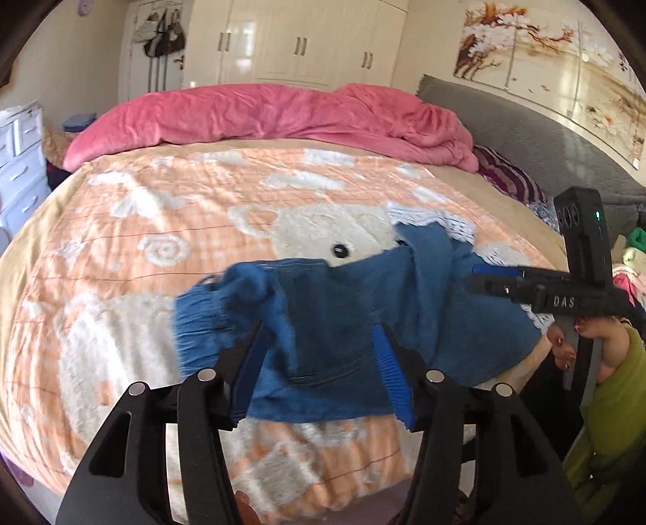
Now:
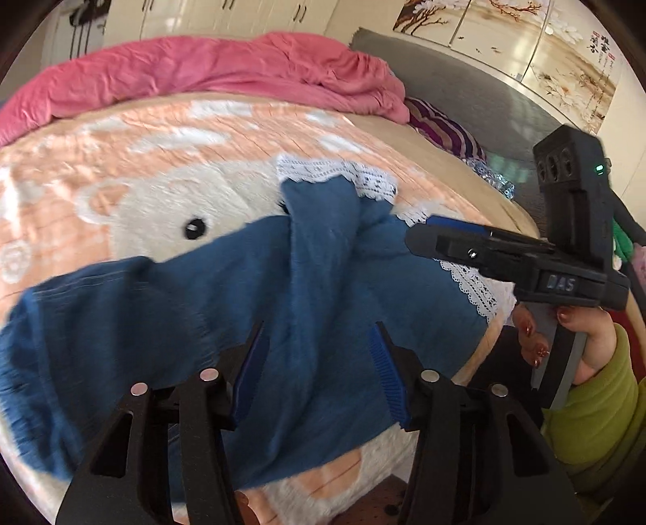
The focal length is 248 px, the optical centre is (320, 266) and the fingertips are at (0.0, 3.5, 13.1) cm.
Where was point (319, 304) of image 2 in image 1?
[435, 306]
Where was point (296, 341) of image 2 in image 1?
[424, 324]
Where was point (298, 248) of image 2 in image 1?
[419, 267]
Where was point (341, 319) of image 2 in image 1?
[447, 317]
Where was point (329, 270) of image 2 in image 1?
[438, 285]
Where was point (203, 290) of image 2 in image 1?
[370, 286]
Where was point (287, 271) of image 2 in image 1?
[414, 281]
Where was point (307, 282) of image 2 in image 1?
[428, 289]
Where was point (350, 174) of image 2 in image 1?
[441, 220]
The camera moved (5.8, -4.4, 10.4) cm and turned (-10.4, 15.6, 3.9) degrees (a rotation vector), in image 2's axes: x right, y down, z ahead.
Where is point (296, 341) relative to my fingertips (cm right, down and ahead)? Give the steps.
Same point in image 1: (424, 324)
Lens distortion: small
Corrected for the turn = (424, 324) rotated by (10.4, -15.6, -3.9) degrees = (351, 271)
Parallax in y = 271 - 341 = -70 px
Pixels from centre = 271 - 266 = 5 px
Depth = (focal length × move down - pixels from centre × move ahead) / parallax = (248 × (-4.4) - 5 × 10.4) / (-70) = (-1091.2 - 52) / (-70) = -1143.2 / (-70) = 16.3 cm
Right of the camera ≈ -1.6 cm
Down from the camera ≈ 5.1 cm
From the fingertips = (right, down, depth) - fingertips = (-1.6, 5.1, 16.3) - (0.0, 3.5, 13.1) = (-1.6, 1.6, 3.2) cm
Would closing now pinch that exact spot? no
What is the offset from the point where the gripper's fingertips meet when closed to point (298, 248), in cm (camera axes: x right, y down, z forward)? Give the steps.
Same point in image 1: (419, 267)
Lens distortion: too large to triangulate
Depth ≈ 20.3 cm
Right of the camera = (x - centre x) × depth / focal length = (298 - 320) × 20.3 / 248 = -1.8 cm
Down from the camera = (y - centre y) × depth / focal length = (248 - 266) × 20.3 / 248 = -1.5 cm
From the fingertips = (right, down, depth) - fingertips = (-1.8, -1.5, 20.3) - (0.0, 3.5, 13.1) = (-1.8, -5.0, 7.2) cm
Would closing now pinch that exact spot? no
